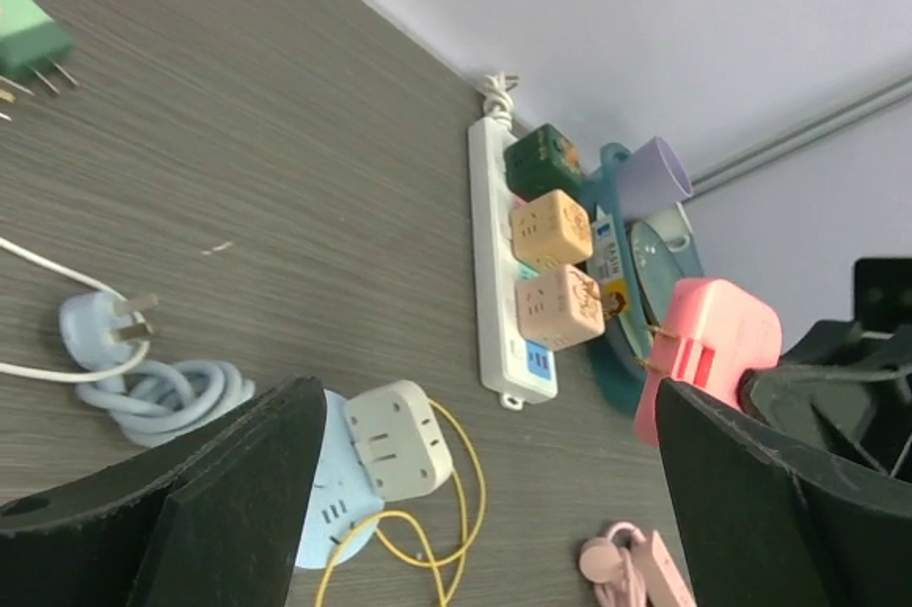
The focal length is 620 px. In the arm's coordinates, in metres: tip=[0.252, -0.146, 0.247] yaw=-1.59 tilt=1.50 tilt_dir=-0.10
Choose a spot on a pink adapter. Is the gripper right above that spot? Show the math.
Pink adapter: at (719, 333)
Going straight down, the gripper lands at: (95, 551)
Gap right in the image ≈ 0.092 m
Gap up in the image ≈ 0.051 m
Image right, in the arm's axes = (cos(yaw), sin(yaw)) = (cos(-1.59), sin(-1.59)) = (-0.019, -1.000)
Image up, in the arm's axes = (-sin(yaw), cos(yaw)) = (1.000, -0.019)
Move = gap right × image right + gap up × image up = 0.092 × (-0.019, -1.000) + 0.051 × (1.000, -0.019) = (0.049, -0.093) m
Target = tip + move = (0.252, -0.146) + (0.049, -0.093) = (0.301, -0.239) m
Length of the move = √(0.049² + (-0.093)²) = 0.105 m
Lined up (within 0.02 m)? 0.105 ≥ 0.02, so no
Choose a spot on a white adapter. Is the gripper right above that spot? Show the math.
White adapter: at (402, 450)
Going straight down, the gripper lands at: (95, 551)
Gap right in the image ≈ 0.114 m
Gap up in the image ≈ 0.064 m
Image right, in the arm's axes = (cos(yaw), sin(yaw)) = (cos(-1.59), sin(-1.59)) = (-0.019, -1.000)
Image up, in the arm's axes = (-sin(yaw), cos(yaw)) = (1.000, -0.019)
Move = gap right × image right + gap up × image up = 0.114 × (-0.019, -1.000) + 0.064 × (1.000, -0.019) = (0.062, -0.115) m
Target = tip + move = (0.252, -0.146) + (0.062, -0.115) = (0.314, -0.261) m
Length of the move = √(0.062² + (-0.115)²) = 0.131 m
Lined up (within 0.02 m)? 0.131 ≥ 0.02, so no
